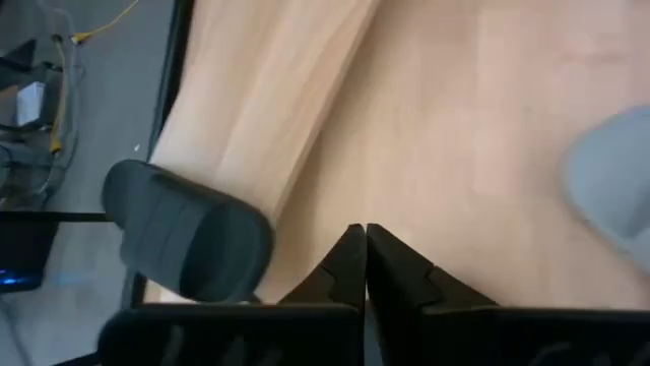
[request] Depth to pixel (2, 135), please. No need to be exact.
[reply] 251 cm
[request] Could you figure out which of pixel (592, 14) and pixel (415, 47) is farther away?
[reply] pixel (415, 47)
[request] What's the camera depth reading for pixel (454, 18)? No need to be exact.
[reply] 29 cm
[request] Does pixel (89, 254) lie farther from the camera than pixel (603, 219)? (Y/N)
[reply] Y
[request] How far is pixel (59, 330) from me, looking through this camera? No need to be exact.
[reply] 198 cm
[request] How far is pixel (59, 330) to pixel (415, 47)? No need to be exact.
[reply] 260 cm
